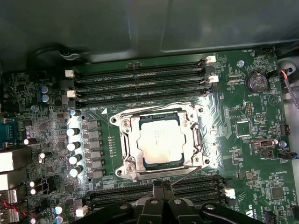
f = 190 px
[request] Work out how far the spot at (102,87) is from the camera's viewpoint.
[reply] 19.6 centimeters
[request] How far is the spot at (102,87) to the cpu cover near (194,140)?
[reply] 11.1 centimeters
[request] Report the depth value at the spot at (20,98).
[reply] 19.4 centimeters
